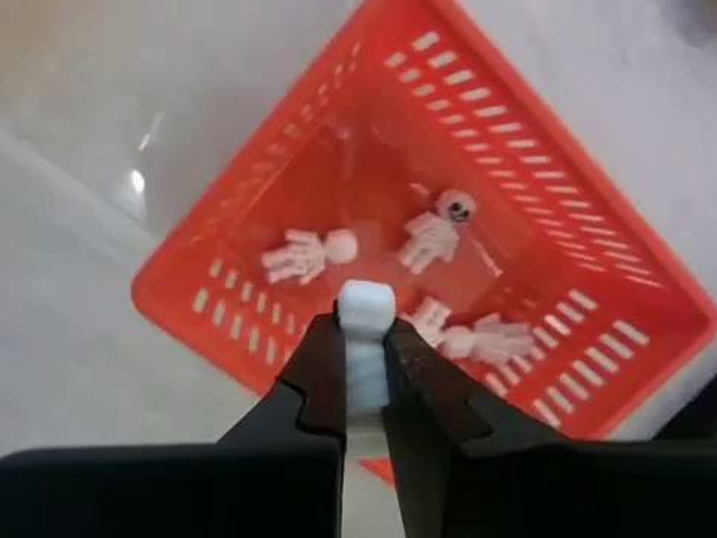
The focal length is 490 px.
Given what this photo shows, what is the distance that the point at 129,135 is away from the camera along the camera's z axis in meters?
0.168

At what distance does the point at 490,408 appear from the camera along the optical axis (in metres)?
0.070

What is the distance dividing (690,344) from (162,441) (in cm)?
20.4

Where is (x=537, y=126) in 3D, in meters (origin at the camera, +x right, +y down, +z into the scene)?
(0.049, -0.040, 0.139)

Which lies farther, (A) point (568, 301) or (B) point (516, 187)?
(A) point (568, 301)

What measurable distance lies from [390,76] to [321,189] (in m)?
0.046

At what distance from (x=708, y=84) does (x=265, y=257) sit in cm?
18.8

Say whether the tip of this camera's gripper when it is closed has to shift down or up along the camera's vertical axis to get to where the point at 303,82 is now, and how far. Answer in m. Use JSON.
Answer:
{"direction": "up", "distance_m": 0.064}

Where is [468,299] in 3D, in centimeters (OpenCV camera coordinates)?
(4.5, 1.3, 20.7)

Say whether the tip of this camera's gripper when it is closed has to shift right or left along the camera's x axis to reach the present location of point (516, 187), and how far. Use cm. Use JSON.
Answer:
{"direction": "right", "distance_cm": 5.4}

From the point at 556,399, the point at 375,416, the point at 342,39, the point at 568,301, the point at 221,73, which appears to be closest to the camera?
the point at 375,416

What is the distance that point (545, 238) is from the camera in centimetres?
20.3

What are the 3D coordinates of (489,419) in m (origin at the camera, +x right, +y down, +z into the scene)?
(0.017, 0.020, 0.067)

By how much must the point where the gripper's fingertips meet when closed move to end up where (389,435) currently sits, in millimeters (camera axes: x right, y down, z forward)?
(2, 13, -16)

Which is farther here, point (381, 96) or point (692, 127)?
point (692, 127)

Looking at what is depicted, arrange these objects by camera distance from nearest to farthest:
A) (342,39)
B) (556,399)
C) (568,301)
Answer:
(342,39), (556,399), (568,301)

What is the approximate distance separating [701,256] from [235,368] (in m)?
0.210

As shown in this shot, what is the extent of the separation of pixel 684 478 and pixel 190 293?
0.433 feet

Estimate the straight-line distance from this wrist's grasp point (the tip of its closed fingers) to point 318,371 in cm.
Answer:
3.2

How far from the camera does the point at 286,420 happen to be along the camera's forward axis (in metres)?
0.064

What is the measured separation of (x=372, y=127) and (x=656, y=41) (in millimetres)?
115

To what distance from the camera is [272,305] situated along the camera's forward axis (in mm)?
184

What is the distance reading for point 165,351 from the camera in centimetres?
19.4

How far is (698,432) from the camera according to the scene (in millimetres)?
245

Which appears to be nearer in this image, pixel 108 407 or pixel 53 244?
pixel 53 244

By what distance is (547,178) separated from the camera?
0.528 ft

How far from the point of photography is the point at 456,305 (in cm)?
20.6
